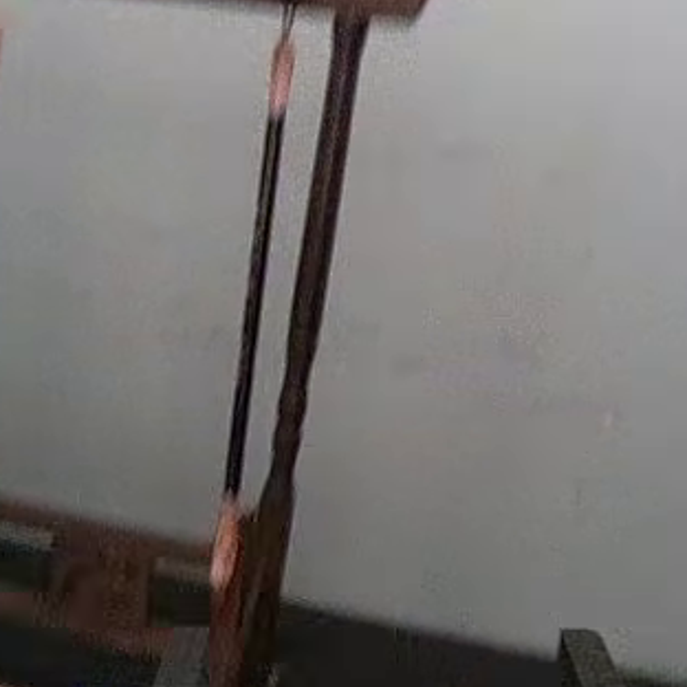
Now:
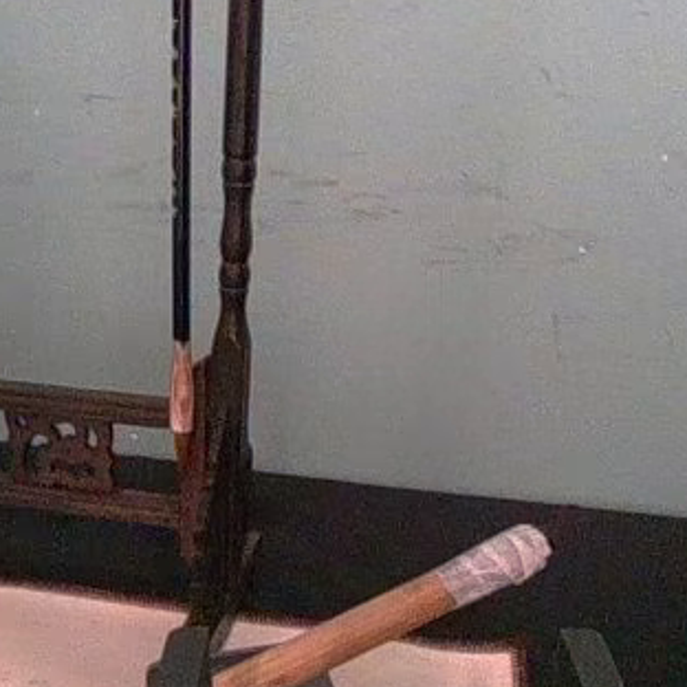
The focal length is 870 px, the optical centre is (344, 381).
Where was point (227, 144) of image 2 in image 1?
[295, 312]
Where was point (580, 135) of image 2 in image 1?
[614, 312]
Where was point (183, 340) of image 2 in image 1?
[233, 491]
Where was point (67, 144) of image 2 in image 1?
[129, 273]
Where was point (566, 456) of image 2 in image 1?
[581, 612]
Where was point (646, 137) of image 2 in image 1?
[677, 320]
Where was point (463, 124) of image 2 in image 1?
[505, 292]
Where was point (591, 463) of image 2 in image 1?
[604, 621]
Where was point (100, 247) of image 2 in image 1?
[149, 371]
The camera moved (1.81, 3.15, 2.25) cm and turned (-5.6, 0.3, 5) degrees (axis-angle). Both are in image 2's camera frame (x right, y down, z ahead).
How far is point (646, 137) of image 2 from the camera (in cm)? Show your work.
In image 1: (677, 320)
Lens distortion: small
Corrected for the turn = (677, 320) rotated by (5.6, -0.3, -5) degrees = (666, 205)
Parallax in y = 205 - 137 = 68 px
Pixels from centre = 205 - 381 = -176 px
Depth = (focal length × move down - pixels from centre × move ahead) / parallax = (870 × 3.15 - (-176) × 2.25) / 68 = (2740.5 - (-396)) / 68 = 3136.5 / 68 = 46.1 cm
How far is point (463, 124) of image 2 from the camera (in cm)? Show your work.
In image 1: (505, 292)
Lens distortion: small
Corrected for the turn = (505, 292) rotated by (5.6, -0.3, -5) degrees = (491, 191)
Parallax in y = 191 - 124 = 67 px
Pixels from centre = 191 - 381 = -190 px
Depth = (focal length × move down - pixels from centre × move ahead) / parallax = (870 × 3.15 - (-190) × 2.25) / 67 = (2740.5 - (-427.5)) / 67 = 3168 / 67 = 47.3 cm
